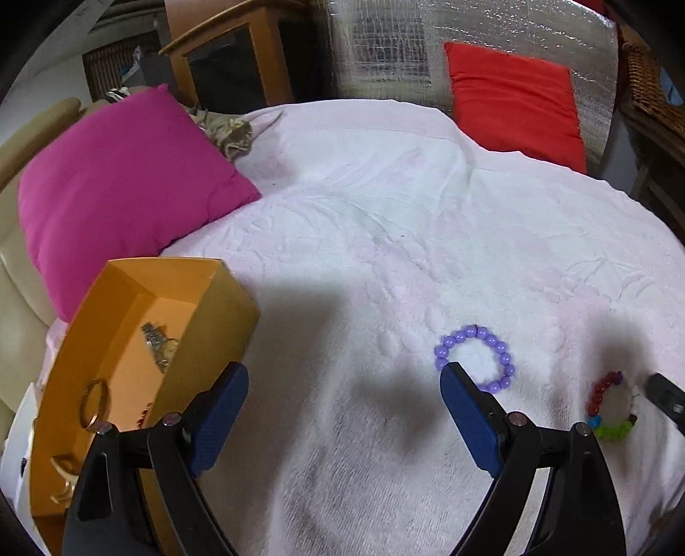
| nearest to cam (the spot at (530, 407)|the spot at (311, 87)) | The spot at (530, 407) |
| greater camera distance (the spot at (504, 383), the spot at (200, 460)) | The spot at (504, 383) |
| depth to the spot at (356, 450) | 13.2 cm |
| more distant: the spot at (175, 208) or the spot at (402, 287) | The spot at (175, 208) |
| line length the spot at (504, 383) to the spot at (311, 87) | 91.4 cm |
| the spot at (530, 407) → the spot at (356, 450) length | 11.6 cm |
